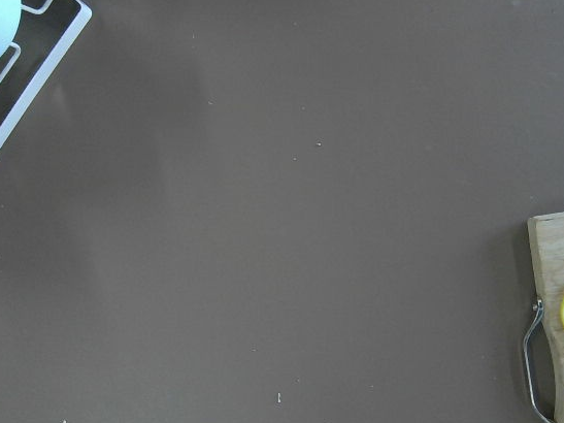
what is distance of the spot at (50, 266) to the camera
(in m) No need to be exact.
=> 0.40 metres.
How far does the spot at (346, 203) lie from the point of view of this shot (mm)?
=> 372 millimetres.
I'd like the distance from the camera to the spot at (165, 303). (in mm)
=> 394 millimetres.
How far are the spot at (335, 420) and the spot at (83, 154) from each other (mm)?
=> 297 millimetres.
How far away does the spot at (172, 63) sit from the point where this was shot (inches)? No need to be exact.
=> 15 inches.
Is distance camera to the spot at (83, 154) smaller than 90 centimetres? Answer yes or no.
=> Yes.
